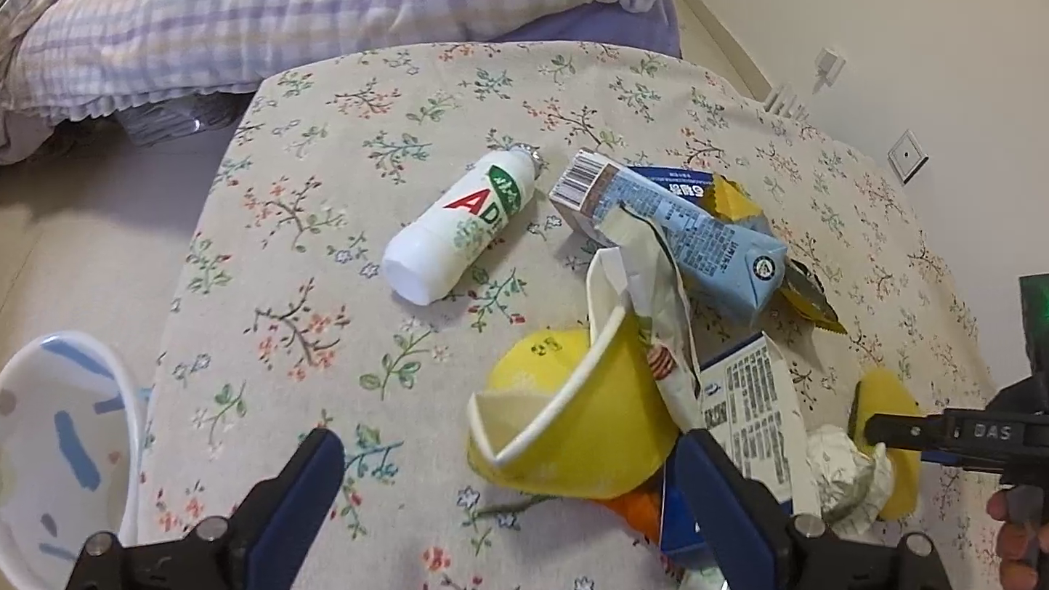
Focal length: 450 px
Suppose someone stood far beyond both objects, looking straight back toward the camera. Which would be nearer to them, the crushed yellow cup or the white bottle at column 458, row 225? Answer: the white bottle
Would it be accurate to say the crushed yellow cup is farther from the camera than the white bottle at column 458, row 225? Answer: no
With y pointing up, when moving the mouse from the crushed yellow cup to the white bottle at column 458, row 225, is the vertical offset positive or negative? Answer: positive
